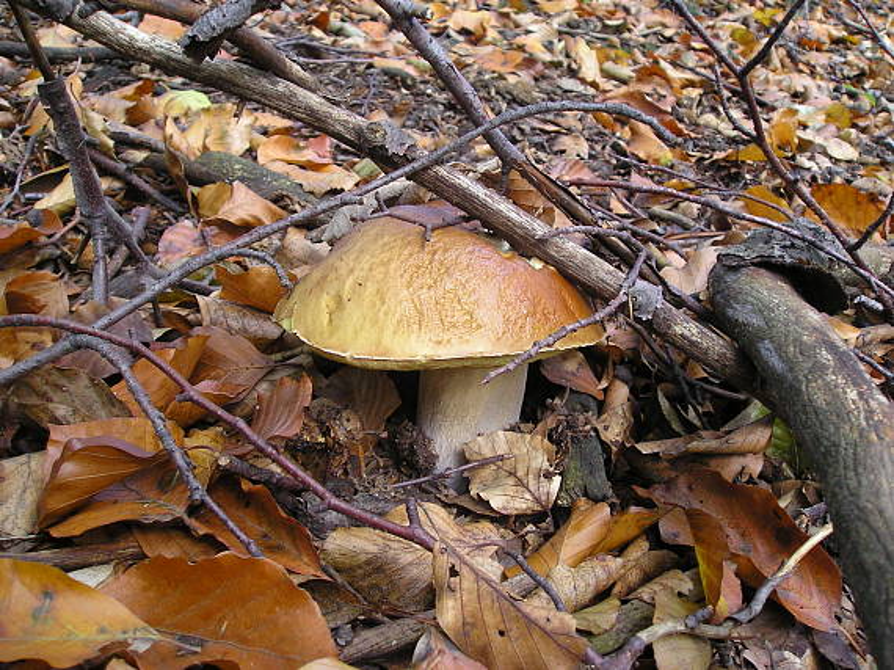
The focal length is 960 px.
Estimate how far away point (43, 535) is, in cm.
33.7
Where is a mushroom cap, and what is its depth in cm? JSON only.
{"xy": [428, 302], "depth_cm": 36.1}
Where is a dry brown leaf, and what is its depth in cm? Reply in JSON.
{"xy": [752, 543], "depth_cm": 37.1}
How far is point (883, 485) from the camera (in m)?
0.281
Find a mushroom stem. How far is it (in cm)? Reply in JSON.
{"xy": [466, 408], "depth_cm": 41.5}
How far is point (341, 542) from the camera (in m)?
0.351
